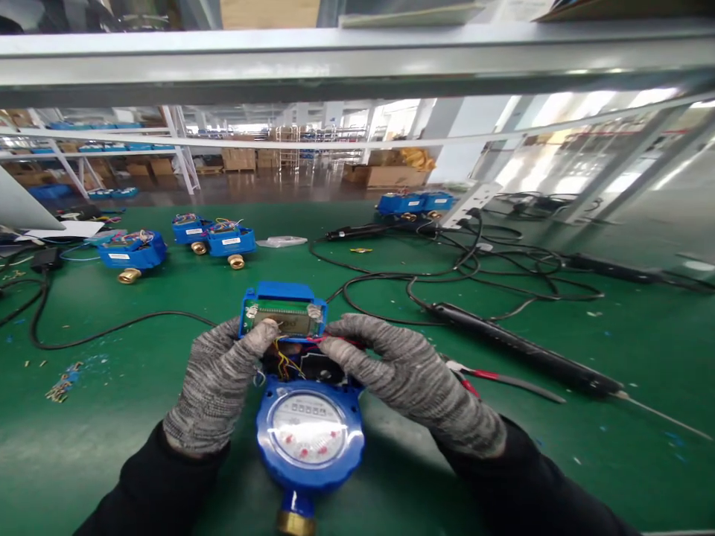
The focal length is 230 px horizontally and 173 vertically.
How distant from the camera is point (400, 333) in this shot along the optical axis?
0.204m

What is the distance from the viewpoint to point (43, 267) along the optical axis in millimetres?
356

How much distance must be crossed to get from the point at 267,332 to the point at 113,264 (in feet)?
1.648

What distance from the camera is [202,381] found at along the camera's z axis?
0.454 ft

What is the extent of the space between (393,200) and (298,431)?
934mm

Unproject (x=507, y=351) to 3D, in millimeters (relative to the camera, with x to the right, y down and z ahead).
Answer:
(195, 156, 422)

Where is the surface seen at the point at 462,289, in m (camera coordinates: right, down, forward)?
(0.206, 0.061, 0.604)

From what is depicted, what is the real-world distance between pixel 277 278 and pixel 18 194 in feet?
2.441

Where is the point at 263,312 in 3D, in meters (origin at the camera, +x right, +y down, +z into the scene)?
(-0.076, 0.050, 0.182)

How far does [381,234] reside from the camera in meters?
0.854

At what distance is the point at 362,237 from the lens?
813mm

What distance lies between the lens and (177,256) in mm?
541

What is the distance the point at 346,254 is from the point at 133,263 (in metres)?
0.539

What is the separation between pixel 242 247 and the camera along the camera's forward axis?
49.9 centimetres

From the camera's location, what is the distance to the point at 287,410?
0.197 metres

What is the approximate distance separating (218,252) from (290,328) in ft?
1.314

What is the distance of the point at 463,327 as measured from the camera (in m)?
0.441
